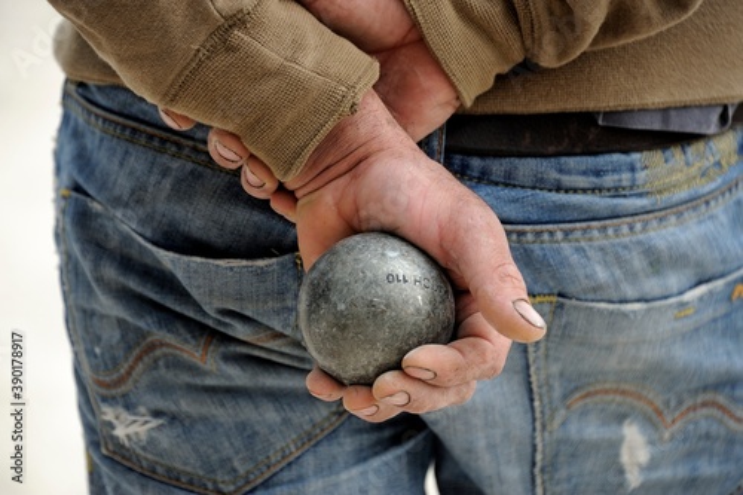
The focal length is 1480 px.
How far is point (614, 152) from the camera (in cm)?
80.3
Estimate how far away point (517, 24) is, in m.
0.74
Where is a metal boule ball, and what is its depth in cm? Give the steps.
Location: (373, 306)
Edge pixels: (305, 342), (442, 269)
Size in pixels = √((442 − 305)² + (342 − 269)²) = 155 px
Physical size ≈ 7.3 cm
Depth = focal length × physical size / size in pixels = 1480 × 7.3 / 155 = 69.7 cm
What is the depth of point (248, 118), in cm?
71.2
